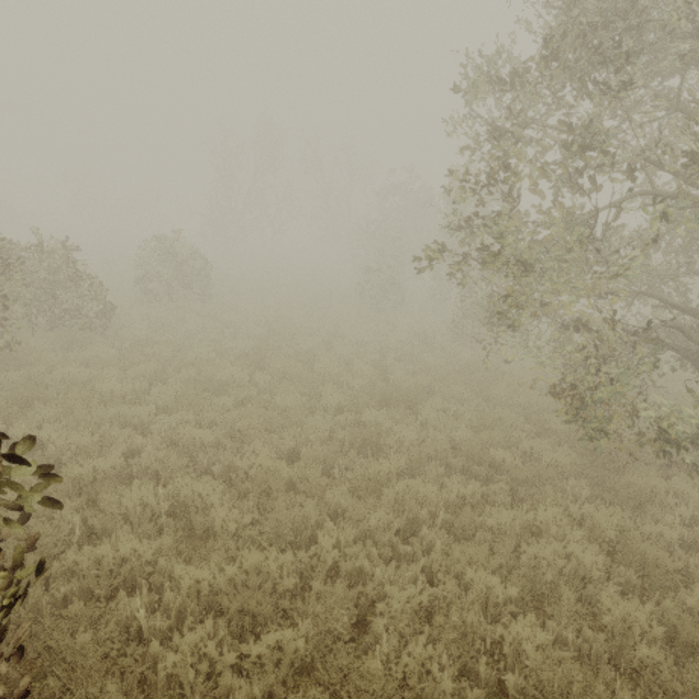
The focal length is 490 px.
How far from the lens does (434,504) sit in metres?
6.96

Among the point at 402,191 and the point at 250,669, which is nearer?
the point at 250,669

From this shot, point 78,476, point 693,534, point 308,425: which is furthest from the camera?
point 308,425

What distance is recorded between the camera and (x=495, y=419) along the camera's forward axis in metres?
9.67

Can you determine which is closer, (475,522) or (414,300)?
(475,522)

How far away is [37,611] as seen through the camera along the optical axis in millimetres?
4754

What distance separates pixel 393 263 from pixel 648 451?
17.1m

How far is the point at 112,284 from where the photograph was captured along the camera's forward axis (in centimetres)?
2057

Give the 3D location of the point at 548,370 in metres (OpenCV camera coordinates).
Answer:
(5.84, 0.57, 14.40)

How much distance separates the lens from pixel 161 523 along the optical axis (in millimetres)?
6297

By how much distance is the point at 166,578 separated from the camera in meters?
5.17

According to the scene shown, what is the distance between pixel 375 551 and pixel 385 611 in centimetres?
95

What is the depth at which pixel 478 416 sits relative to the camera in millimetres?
10131

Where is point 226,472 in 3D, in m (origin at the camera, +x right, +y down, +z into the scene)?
(-1.85, 1.82, 7.51)

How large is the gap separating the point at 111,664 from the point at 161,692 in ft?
1.95

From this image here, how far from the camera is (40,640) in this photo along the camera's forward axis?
417cm

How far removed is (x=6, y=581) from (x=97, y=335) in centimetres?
1089

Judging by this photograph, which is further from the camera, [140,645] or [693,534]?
[693,534]

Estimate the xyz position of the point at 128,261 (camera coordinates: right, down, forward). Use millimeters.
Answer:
(-12501, -5045, 26999)

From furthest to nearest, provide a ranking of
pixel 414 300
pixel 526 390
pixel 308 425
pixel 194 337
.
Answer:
1. pixel 414 300
2. pixel 194 337
3. pixel 526 390
4. pixel 308 425

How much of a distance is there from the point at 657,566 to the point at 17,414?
9.70 m

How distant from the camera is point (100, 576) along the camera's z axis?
5090 mm
